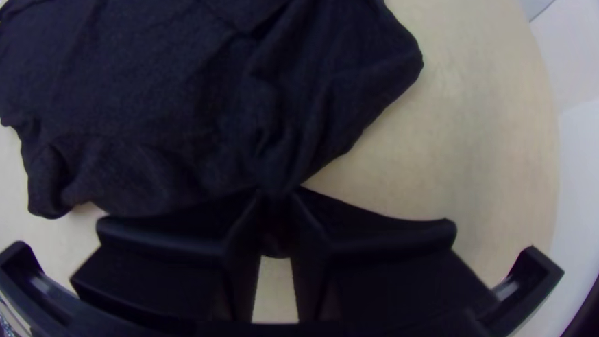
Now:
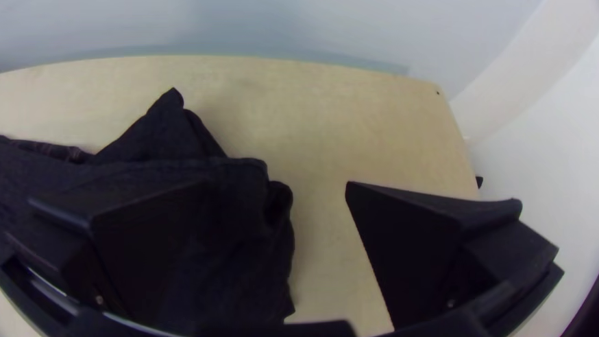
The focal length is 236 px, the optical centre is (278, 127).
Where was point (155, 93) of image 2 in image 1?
out of view
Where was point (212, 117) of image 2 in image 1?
out of view
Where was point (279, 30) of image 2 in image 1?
out of view
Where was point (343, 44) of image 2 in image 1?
out of view
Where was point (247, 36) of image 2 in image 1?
out of view
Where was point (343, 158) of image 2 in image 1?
out of view
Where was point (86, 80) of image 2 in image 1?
out of view
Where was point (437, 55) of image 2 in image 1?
out of view
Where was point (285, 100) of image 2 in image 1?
out of view
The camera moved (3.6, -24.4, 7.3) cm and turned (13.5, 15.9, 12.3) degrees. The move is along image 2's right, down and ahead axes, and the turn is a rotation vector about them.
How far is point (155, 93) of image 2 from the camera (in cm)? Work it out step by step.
Same point in image 1: out of view, so can't triangulate
Depth ≈ 20.9 cm
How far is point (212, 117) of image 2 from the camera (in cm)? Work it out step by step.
Same point in image 1: out of view, so can't triangulate
Depth ≈ 21.0 cm
